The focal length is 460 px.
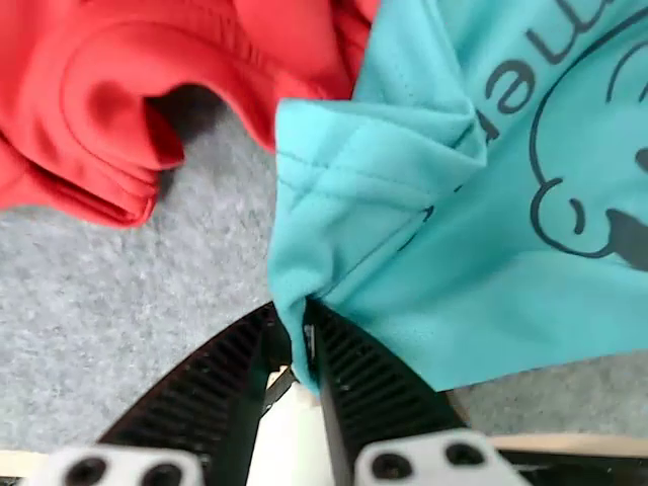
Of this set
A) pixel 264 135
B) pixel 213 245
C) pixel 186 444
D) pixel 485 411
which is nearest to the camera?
pixel 186 444

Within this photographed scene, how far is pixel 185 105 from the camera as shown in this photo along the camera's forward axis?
152 millimetres

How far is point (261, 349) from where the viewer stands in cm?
11.3

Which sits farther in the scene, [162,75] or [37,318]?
[37,318]

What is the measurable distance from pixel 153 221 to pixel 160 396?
0.305 ft

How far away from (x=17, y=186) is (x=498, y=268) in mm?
154

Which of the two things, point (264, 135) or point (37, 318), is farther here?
point (37, 318)

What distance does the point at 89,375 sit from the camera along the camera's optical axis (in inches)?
8.13

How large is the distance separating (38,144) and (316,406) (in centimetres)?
15.5

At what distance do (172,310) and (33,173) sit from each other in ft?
0.255

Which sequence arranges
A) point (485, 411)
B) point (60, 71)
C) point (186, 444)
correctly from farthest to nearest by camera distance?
point (485, 411) → point (60, 71) → point (186, 444)

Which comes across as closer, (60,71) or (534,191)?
(60,71)

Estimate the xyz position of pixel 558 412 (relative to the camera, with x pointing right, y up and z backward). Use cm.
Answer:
(11.4, -8.1, -21.4)

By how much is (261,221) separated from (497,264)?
8.5 centimetres

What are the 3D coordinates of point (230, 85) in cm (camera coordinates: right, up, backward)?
(-2.1, 3.9, -11.9)

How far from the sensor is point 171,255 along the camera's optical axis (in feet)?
0.587

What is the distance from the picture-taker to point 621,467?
22.3cm

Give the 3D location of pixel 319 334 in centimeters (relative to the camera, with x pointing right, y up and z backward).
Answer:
(0.2, -2.4, -11.5)

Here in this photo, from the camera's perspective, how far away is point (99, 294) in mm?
186

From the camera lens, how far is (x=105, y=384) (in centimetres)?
20.9

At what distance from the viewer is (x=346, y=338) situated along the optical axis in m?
0.111

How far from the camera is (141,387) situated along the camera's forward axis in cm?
21.0

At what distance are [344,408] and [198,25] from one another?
0.312 ft
